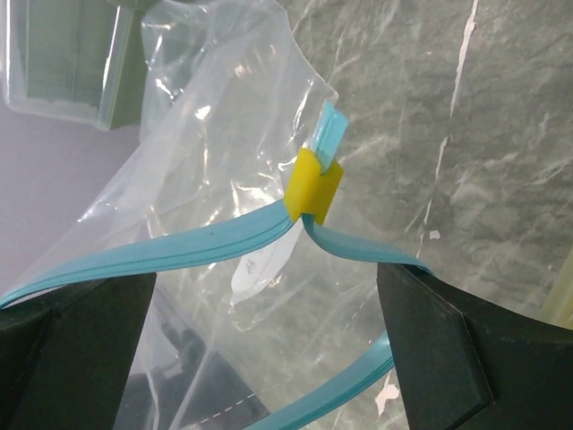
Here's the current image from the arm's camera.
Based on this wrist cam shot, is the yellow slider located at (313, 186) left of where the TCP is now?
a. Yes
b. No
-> b
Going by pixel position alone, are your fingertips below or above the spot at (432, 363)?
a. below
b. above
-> b
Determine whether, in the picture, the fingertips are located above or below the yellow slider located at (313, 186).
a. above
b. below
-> b
